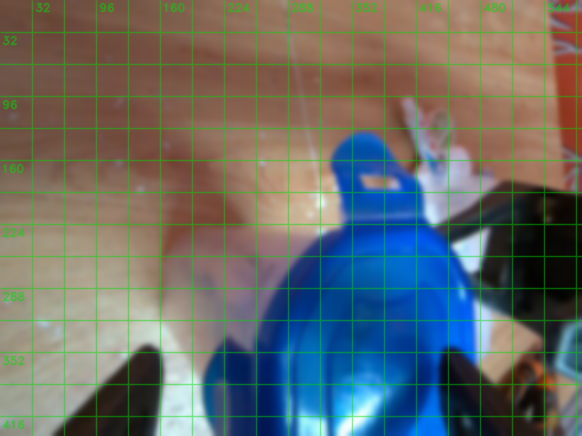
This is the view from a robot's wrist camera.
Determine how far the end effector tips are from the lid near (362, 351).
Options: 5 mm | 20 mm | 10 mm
20 mm
